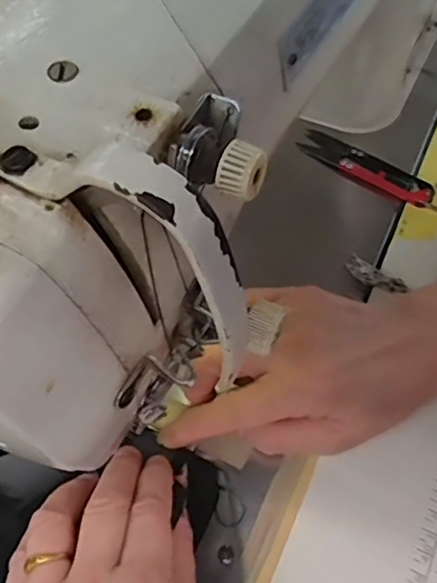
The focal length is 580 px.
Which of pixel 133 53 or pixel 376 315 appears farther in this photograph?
pixel 376 315

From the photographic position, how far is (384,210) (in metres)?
0.429

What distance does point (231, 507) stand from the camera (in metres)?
0.299

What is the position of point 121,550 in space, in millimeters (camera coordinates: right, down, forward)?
(-40, 106, 249)

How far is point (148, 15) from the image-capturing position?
15.4 cm

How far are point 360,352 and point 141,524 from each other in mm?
128

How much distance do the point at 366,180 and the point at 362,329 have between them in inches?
5.87

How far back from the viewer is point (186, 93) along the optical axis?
15.4cm

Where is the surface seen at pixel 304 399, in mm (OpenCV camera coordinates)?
(41, 51, 279)

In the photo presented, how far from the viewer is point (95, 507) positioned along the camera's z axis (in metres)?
0.264

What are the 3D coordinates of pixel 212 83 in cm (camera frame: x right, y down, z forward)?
(-0.2, -5.7, 15.5)

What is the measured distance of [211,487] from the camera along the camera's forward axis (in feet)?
1.001

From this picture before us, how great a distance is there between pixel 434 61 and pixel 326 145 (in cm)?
13.0

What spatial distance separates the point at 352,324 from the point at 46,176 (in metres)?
0.206

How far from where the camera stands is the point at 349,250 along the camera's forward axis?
461mm

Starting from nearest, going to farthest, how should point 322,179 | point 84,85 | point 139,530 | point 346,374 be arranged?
point 84,85
point 139,530
point 346,374
point 322,179

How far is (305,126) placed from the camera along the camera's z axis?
436 millimetres

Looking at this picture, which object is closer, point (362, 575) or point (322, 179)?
point (362, 575)

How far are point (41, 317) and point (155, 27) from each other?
83 millimetres

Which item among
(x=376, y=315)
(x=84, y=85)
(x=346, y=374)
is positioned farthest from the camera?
(x=376, y=315)

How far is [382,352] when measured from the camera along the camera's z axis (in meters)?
0.289

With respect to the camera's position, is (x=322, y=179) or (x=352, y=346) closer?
(x=352, y=346)

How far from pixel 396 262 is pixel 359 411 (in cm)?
12.5
